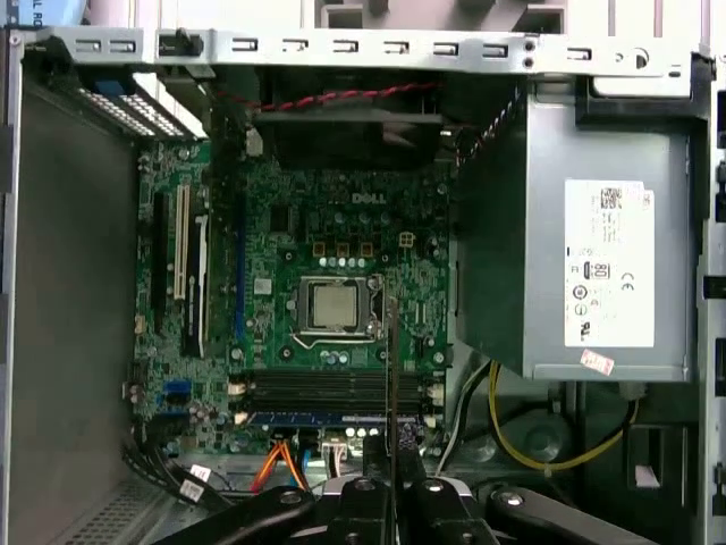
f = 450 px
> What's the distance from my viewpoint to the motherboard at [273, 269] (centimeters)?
Roughly 35.1 cm.
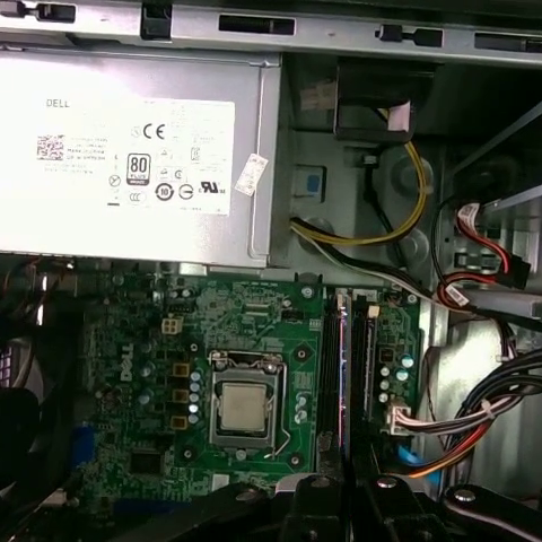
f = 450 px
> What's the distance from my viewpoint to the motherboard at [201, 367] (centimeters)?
Roughly 31.0 cm.
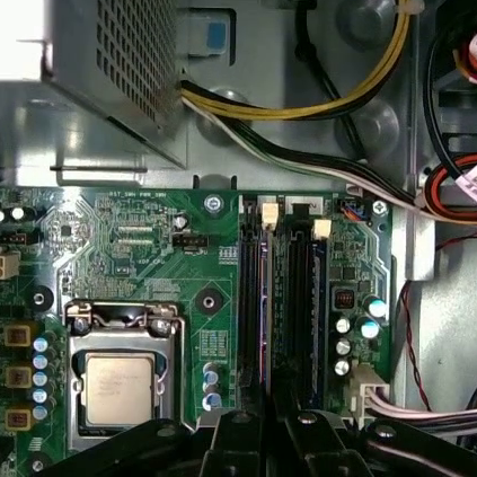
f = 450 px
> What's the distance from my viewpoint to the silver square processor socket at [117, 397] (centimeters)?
Roughly 19.2 cm.
